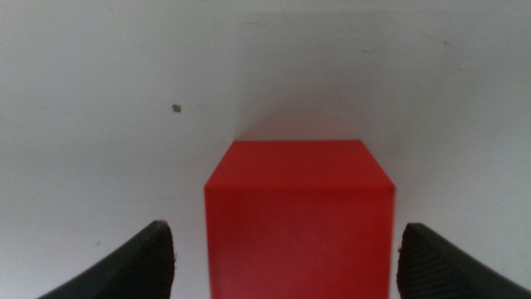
The TCP, moving up or down in the tool frame to center on the red cube, needs to go twenty millimetres up.
Lining my fingers up with the red cube takes a sideways move of three millimetres right.
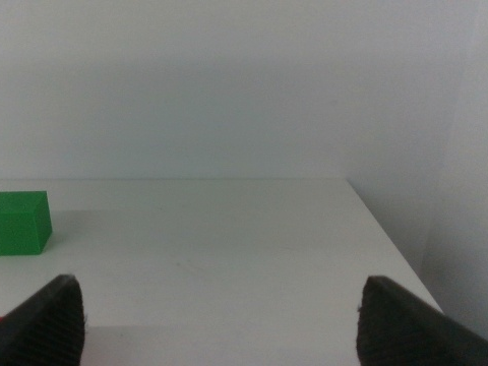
Lining my fingers up with the green cube takes a sideways move of one hundred ninety millimetres left.
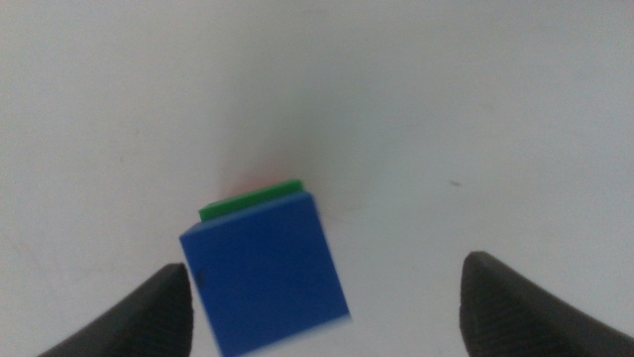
Lining my fingers up with the blue cube located at x=264, y=273 takes a sideways move of twenty-seven millimetres left.
